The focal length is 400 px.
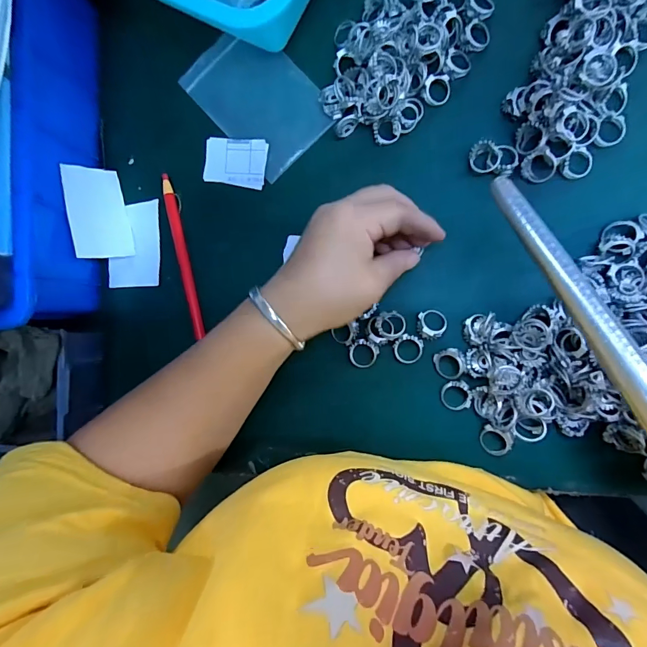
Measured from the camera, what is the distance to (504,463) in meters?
0.295

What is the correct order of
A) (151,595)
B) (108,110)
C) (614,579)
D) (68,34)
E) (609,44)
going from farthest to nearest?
(108,110)
(68,34)
(609,44)
(614,579)
(151,595)

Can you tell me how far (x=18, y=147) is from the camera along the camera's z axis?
27.4cm

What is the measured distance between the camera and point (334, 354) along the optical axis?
1.035 ft

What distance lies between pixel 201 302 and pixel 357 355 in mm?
137

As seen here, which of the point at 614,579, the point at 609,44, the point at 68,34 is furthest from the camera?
the point at 68,34

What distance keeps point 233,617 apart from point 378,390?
8.06 inches

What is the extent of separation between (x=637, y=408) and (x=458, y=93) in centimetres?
24.9

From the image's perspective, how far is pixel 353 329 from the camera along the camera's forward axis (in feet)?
1.021

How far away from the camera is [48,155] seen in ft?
0.985

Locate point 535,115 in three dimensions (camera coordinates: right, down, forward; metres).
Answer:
(0.151, -0.148, 0.285)

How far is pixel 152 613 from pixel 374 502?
108 mm

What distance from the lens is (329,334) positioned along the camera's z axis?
0.315m

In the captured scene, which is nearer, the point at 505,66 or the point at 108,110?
the point at 505,66

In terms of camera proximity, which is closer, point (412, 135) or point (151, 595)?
point (151, 595)

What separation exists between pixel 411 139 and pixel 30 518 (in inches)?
13.04

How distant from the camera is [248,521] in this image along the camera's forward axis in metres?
0.174

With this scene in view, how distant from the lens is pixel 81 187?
327 millimetres

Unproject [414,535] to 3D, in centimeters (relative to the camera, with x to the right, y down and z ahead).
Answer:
(4.4, 10.2, 19.2)

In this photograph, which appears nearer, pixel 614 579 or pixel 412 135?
pixel 614 579

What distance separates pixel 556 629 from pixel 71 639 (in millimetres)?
182

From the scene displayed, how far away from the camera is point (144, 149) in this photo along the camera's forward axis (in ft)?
1.141

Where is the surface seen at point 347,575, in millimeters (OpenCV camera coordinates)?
(9, 100, 159)
